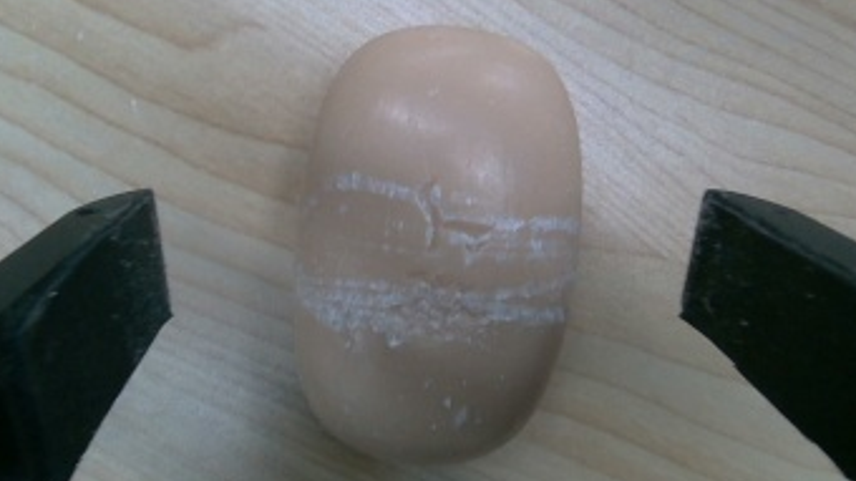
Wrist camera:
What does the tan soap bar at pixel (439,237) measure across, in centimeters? 5.5
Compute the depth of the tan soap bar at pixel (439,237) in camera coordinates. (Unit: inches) 4.0
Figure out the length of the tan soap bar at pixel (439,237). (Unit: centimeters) 8.8
